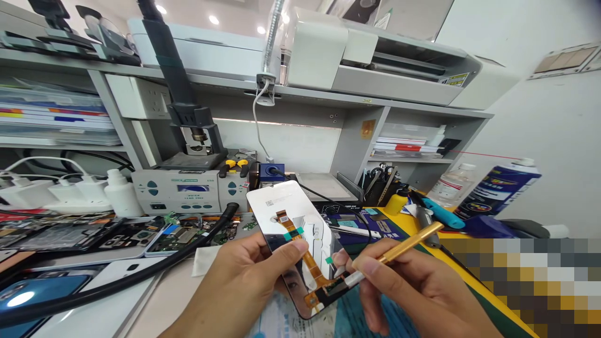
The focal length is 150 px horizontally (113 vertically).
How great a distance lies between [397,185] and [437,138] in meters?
0.284

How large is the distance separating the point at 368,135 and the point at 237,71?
33.7 cm

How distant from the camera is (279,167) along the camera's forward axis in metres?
0.425

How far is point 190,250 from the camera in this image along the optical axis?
0.713 feet

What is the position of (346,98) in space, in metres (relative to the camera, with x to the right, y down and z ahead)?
(0.101, -0.195, 0.312)

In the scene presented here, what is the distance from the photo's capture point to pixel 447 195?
44.8cm

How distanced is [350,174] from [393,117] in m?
0.281

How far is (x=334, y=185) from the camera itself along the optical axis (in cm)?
42.8

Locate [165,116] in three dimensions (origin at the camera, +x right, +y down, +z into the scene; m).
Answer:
(-0.276, -0.144, 0.312)

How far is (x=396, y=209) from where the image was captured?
38.5cm

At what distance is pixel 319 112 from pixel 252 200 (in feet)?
1.392

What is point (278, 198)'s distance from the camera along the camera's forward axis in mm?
194

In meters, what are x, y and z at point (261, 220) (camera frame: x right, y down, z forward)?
(-0.042, 0.078, 0.173)

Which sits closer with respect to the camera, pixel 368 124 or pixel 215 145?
pixel 215 145

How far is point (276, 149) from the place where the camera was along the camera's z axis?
21.63 inches

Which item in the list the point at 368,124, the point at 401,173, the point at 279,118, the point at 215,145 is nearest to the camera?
the point at 215,145

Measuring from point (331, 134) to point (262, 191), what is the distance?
433 millimetres

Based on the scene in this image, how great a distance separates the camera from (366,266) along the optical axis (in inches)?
5.15

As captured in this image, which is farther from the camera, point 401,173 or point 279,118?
point 401,173

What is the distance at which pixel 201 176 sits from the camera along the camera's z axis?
0.901 feet

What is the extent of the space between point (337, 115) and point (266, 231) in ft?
1.620

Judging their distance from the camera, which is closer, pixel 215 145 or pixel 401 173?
pixel 215 145

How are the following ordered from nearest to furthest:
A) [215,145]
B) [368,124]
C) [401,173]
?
[215,145]
[368,124]
[401,173]
